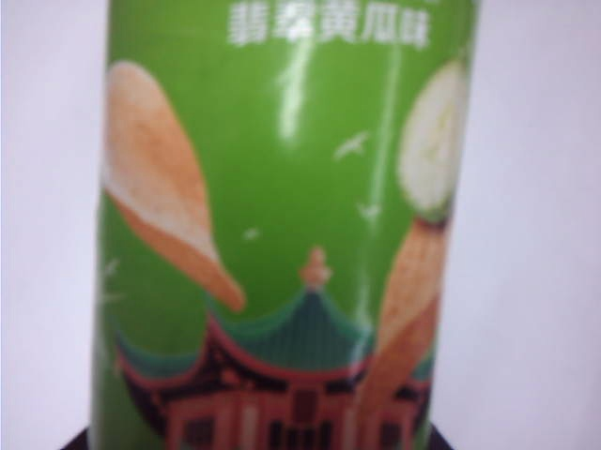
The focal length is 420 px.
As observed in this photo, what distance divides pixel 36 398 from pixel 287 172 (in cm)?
21.5

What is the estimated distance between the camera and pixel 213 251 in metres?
0.061

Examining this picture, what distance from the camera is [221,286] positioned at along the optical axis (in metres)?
0.062

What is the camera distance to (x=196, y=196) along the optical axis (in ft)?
0.202

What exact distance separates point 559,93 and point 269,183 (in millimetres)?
244

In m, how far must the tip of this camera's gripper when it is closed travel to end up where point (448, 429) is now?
0.152

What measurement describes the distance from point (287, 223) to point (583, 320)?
0.727 ft

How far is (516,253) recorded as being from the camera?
226mm

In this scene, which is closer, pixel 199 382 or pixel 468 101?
pixel 199 382

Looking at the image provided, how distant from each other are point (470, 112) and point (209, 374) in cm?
22.1

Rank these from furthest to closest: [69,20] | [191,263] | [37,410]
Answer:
1. [69,20]
2. [37,410]
3. [191,263]

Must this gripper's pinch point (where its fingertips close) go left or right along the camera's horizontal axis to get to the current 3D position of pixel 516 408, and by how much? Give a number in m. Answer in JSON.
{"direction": "right", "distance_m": 0.113}

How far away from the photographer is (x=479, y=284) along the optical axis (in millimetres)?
222

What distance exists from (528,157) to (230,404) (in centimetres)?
22.7

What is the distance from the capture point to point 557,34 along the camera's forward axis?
249 millimetres

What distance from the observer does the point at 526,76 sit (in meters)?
0.244

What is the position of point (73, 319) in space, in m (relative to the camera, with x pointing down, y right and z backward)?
(0.046, -0.117, -0.213)

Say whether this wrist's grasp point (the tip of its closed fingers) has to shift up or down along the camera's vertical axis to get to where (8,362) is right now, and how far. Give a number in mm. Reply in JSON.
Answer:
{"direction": "down", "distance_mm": 29}

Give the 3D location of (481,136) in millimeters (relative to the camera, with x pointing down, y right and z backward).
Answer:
(-50, 95, -236)

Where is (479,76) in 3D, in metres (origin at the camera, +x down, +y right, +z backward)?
(-0.085, 0.097, -0.242)

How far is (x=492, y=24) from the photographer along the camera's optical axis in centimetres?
24.9

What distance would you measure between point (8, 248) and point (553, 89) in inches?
12.07

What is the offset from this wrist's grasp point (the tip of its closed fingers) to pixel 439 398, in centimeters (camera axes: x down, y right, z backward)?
(4.8, 7.4, -11.7)

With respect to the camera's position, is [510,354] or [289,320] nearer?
[289,320]

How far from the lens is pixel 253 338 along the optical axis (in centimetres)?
6.2

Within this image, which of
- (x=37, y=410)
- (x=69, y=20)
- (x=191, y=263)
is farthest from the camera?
(x=69, y=20)

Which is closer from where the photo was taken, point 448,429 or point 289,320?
point 289,320
